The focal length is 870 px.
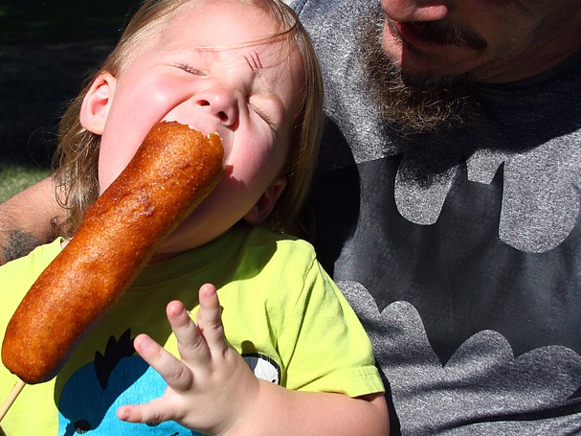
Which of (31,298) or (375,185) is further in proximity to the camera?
(375,185)

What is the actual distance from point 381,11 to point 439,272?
0.64m

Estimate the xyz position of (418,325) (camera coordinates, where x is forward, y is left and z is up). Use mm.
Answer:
(1724, -255, -212)

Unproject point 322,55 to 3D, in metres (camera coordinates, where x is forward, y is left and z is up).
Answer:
(2.01, -0.07, 0.38)

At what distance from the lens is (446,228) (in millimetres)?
1714

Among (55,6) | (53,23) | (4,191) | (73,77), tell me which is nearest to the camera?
(4,191)

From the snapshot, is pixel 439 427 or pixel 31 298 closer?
pixel 31 298

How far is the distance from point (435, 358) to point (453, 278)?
167 millimetres

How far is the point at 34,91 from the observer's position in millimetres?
8260

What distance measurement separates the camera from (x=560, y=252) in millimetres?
1610

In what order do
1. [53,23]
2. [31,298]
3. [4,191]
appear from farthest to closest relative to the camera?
[53,23], [4,191], [31,298]

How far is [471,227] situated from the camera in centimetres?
169

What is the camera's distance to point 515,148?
1.70m

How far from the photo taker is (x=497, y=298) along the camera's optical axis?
1.65 meters

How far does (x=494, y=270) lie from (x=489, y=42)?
1.47ft

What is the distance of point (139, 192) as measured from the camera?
1395 mm

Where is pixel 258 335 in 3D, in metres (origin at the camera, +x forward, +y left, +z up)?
(1.61, 0.06, -0.21)

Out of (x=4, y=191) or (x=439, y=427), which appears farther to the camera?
(x=4, y=191)

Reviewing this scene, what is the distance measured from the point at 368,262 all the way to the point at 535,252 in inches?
13.8

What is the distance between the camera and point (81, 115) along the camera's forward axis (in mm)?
1827

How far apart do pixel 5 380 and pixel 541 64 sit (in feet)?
3.95

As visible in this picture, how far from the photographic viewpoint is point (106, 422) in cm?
162

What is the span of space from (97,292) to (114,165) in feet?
1.08
